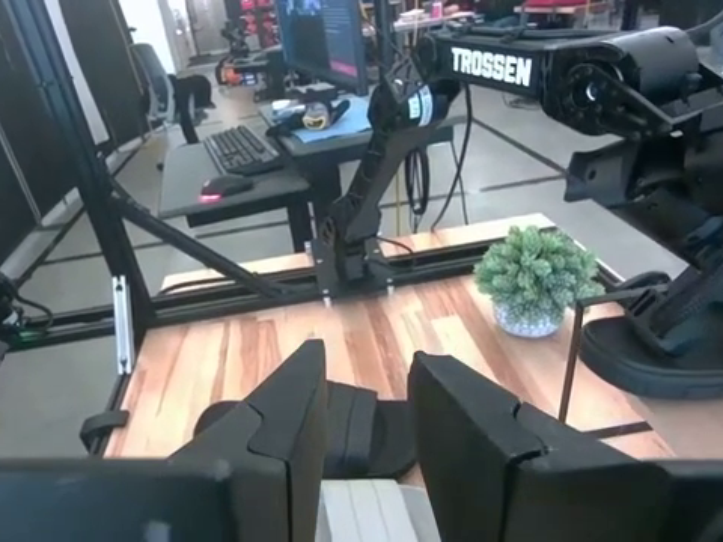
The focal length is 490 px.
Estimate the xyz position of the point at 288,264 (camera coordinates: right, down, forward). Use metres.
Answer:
(-0.144, -0.013, 0.941)

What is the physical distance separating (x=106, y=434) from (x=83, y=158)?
1.224 ft

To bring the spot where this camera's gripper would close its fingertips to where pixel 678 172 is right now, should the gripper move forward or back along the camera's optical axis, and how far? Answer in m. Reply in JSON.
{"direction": "forward", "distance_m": 0.200}

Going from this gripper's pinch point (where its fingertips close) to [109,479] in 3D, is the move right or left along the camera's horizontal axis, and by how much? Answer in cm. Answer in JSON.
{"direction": "left", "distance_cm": 1.9}

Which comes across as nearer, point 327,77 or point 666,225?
point 666,225

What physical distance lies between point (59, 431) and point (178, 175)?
3.958 ft

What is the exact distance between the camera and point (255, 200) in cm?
112.3

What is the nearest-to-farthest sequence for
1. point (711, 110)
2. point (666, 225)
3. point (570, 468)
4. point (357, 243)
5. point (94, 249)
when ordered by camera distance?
point (570, 468) → point (711, 110) → point (666, 225) → point (357, 243) → point (94, 249)

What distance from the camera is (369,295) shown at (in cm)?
82.5

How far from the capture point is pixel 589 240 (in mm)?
2697

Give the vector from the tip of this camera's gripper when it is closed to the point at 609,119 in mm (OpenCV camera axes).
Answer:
(152, -114, 207)

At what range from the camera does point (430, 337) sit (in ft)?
2.344

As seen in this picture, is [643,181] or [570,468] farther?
[643,181]

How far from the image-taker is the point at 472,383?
3.28 inches

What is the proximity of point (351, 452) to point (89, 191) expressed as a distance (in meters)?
0.510

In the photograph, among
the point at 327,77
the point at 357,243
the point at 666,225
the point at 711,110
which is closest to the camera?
the point at 711,110

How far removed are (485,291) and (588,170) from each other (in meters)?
0.330

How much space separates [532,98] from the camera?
37.1 centimetres

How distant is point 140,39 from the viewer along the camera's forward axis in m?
4.379

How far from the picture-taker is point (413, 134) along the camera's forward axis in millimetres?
560

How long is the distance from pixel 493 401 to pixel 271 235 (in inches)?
110.18

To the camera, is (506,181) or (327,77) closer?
(327,77)

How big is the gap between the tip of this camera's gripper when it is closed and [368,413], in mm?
436

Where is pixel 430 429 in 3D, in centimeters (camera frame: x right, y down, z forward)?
(1.2, 2.8, 8.8)

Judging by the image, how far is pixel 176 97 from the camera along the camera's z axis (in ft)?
13.456

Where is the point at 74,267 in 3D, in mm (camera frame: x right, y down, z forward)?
(-1832, -24, 2956)

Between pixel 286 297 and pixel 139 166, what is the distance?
12.821 ft
